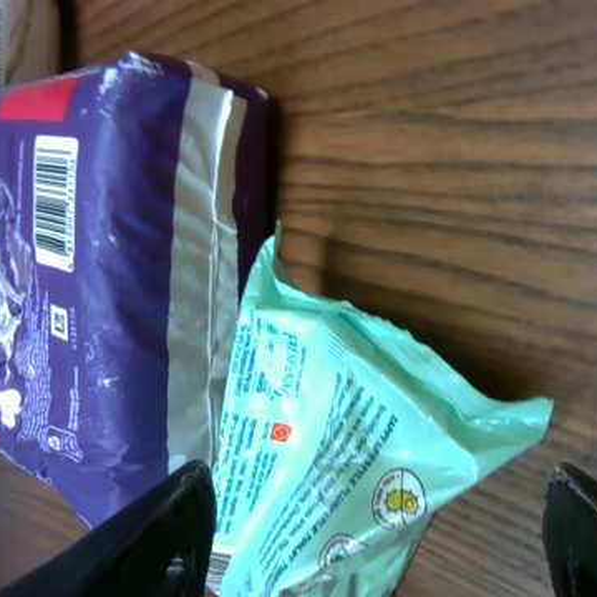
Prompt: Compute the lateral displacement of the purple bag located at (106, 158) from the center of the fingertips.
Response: Roughly 2.5 inches left.

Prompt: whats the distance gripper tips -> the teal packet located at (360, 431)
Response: About 0.9 inches from the teal packet located at (360, 431).

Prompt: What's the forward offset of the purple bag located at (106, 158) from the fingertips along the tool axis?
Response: Close to 2.2 inches.

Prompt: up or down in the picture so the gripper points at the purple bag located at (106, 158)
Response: Up from the camera's view.

